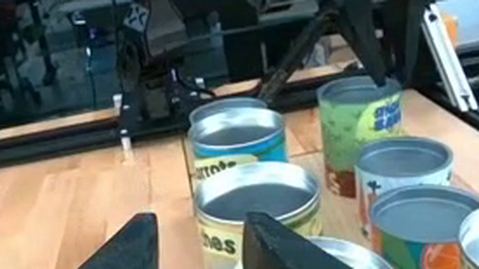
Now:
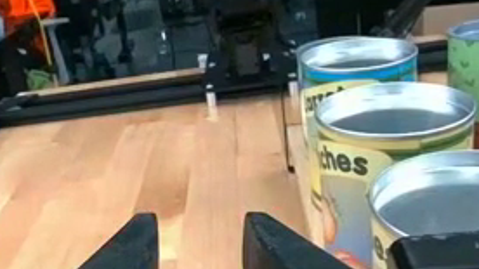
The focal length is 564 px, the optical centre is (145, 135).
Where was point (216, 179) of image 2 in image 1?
hidden
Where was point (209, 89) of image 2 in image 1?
[123, 134]
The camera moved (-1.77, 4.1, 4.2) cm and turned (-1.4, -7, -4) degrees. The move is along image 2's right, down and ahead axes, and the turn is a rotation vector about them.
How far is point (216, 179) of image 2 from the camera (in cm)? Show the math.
Match in image 1: hidden, so can't triangulate
Depth ≈ 54.7 cm
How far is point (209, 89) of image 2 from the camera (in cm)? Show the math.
Match in image 1: (123, 134)
Lens distortion: small
Without the rotation = (123, 134) rotated by (1.4, 7, 4) degrees = (193, 121)
Disparity in y = 121 − 89 = 32 px
Pixels from centre = 121 − 135 = -14 px
Depth = (focal length × move down − pixels from centre × move ahead) ÷ disparity = (564 × 4.1 − (-14) × 4.2) ÷ 32 = (2312.4 − (-58.8)) ÷ 32 = 2371.2 ÷ 32 = 74.1 cm
